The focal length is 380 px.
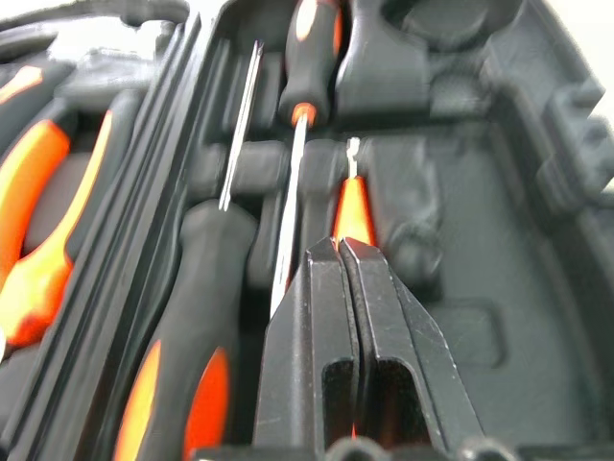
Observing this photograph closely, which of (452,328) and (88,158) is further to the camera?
(88,158)

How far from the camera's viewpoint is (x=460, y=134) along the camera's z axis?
0.463ft

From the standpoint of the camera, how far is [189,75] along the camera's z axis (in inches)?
6.05

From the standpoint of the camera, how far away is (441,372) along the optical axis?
6.7 cm

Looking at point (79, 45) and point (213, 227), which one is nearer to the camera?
point (213, 227)

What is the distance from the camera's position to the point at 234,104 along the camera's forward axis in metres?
0.157

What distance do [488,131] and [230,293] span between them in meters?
0.108

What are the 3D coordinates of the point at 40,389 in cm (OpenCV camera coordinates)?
(-6.6, 3.9, 9.3)

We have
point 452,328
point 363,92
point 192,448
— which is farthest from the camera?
point 363,92

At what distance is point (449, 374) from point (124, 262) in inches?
3.52

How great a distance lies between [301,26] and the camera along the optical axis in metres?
0.167

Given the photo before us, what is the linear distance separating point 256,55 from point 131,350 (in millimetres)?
135

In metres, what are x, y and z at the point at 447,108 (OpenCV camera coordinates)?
(0.052, -0.046, 0.141)

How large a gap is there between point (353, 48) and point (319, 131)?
0.038 metres

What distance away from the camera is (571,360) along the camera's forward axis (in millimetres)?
98

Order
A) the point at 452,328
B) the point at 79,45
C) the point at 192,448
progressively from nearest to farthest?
the point at 192,448
the point at 452,328
the point at 79,45

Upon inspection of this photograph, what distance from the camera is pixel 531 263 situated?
4.44 inches

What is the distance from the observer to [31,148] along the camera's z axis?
146mm

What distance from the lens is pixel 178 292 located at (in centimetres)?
10.4

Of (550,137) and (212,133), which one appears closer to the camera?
(550,137)

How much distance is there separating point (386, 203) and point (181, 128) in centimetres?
7.7

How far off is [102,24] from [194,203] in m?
0.141

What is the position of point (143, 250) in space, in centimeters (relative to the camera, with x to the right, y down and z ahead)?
(-4.7, 0.5, 11.0)
